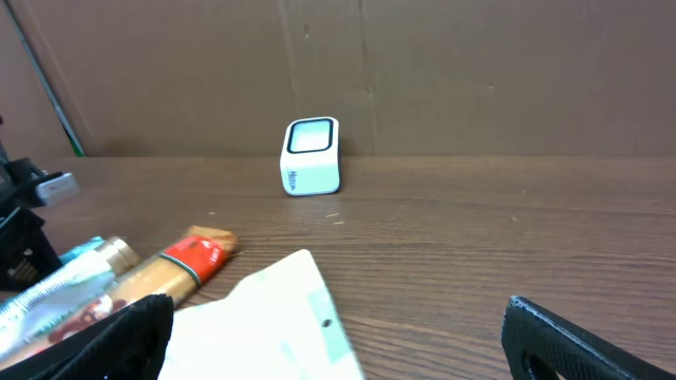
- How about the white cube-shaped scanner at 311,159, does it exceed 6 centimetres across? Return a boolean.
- True
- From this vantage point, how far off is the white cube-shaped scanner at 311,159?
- Around 20.3 inches.
